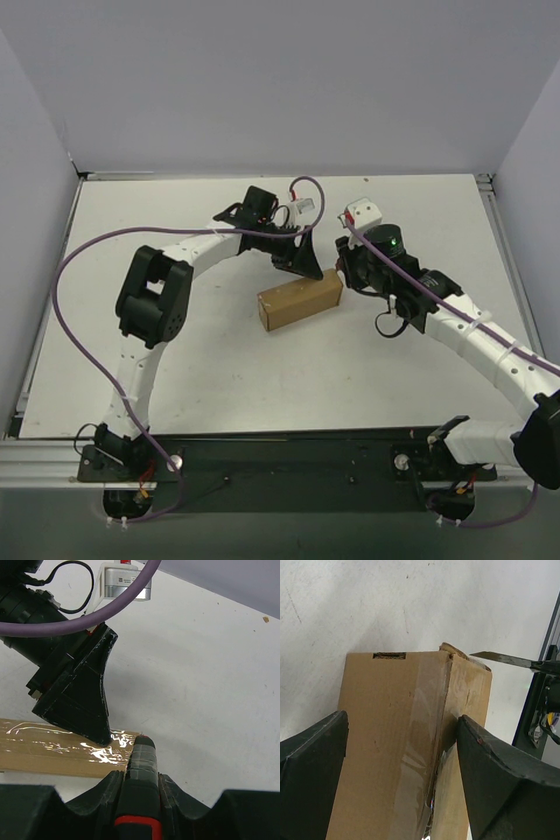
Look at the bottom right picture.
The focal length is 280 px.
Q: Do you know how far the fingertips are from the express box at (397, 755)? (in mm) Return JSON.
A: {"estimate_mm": 19}
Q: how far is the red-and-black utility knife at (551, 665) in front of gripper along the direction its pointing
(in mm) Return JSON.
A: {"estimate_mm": 12}
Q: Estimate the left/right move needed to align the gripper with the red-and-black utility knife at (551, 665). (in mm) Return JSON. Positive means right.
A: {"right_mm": 73}
